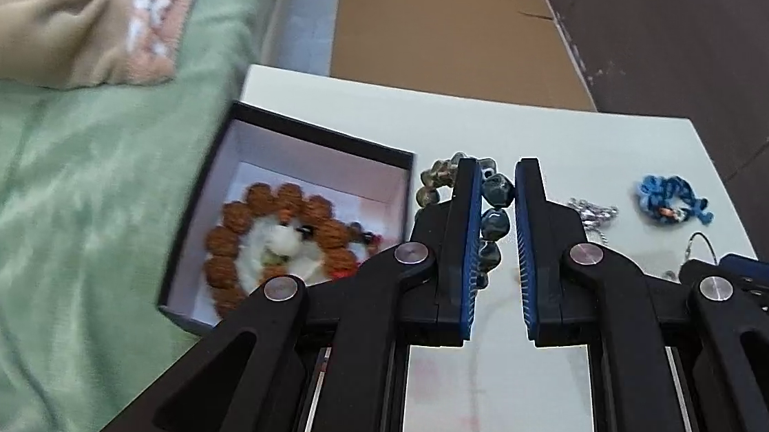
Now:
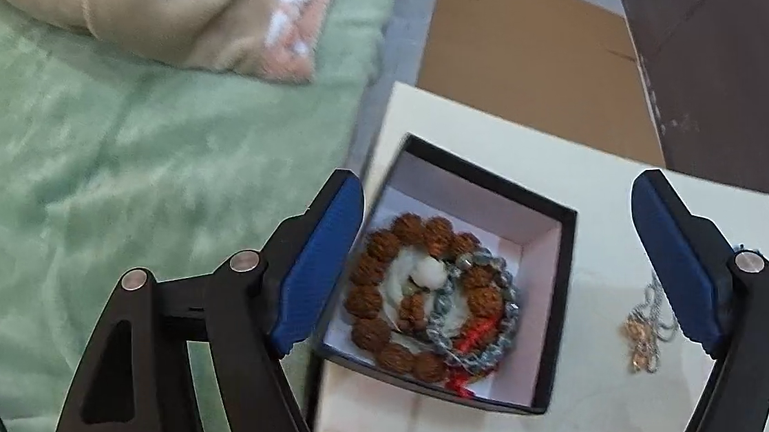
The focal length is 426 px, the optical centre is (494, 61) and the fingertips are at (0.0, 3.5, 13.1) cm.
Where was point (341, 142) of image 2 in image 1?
[206, 129]
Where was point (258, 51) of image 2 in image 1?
[123, 58]
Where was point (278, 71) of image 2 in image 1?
[142, 73]
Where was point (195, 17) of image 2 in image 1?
[66, 38]
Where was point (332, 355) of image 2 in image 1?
[198, 327]
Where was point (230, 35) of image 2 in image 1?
[101, 50]
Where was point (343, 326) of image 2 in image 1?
[208, 300]
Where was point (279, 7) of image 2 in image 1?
[135, 15]
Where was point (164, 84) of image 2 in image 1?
[54, 106]
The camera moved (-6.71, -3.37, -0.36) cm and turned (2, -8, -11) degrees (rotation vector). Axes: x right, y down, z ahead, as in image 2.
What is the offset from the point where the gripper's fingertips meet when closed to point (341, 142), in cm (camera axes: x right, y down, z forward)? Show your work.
Same point in image 1: (206, 129)
Lens distortion: too large to triangulate
Depth by eye: about 26.5 cm
Right of the camera: about -10.1 cm
Down from the camera: about 5.3 cm
From the fingertips = (right, down, depth) - fingertips = (-10.1, 5.3, 26.5) - (0.0, 3.5, 13.1) = (-10.1, 1.8, 13.4) cm
Is that point where the fingertips would close? no
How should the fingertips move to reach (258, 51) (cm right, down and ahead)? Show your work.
Same point in image 1: (123, 58)
Lens distortion: too large to triangulate
Depth by eye: about 24.8 cm
Right of the camera: about -15.5 cm
Down from the camera: about -0.7 cm
From the fingertips = (right, down, depth) - fingertips = (-15.5, -0.7, 24.8) - (0.0, 3.5, 13.1) = (-15.5, -4.2, 11.7) cm
Is that point where the fingertips would close? no
